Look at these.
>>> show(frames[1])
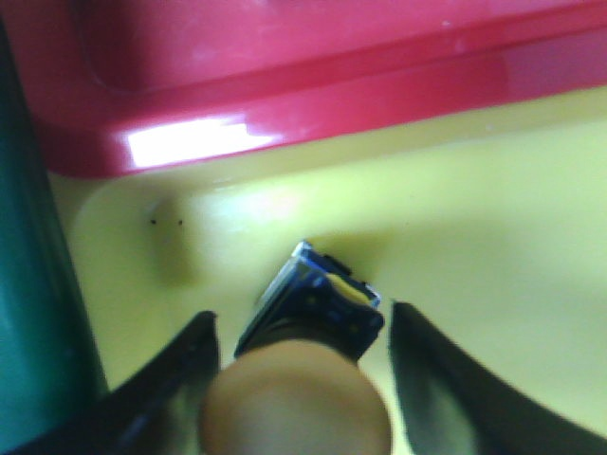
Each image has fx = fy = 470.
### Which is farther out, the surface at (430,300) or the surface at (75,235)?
The surface at (430,300).

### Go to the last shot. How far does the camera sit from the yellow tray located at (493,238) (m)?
About 0.160 m.

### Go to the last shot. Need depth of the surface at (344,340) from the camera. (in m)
About 0.125 m.

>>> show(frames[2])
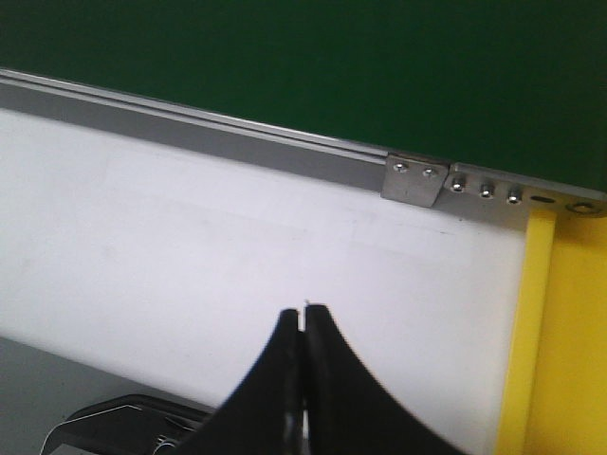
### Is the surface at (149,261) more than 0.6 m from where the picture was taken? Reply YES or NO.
NO.

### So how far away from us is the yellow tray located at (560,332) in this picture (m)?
About 0.277 m.

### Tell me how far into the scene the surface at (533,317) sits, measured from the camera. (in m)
About 0.260 m.

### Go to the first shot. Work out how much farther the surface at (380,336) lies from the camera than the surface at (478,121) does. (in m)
About 0.027 m.

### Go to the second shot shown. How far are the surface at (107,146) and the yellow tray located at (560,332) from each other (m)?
About 0.328 m.

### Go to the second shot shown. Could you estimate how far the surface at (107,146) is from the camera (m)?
About 0.351 m.

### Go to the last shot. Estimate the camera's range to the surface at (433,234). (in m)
About 0.303 m.

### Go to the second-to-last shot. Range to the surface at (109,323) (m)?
About 0.139 m.

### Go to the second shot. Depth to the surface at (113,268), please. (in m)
About 0.322 m.

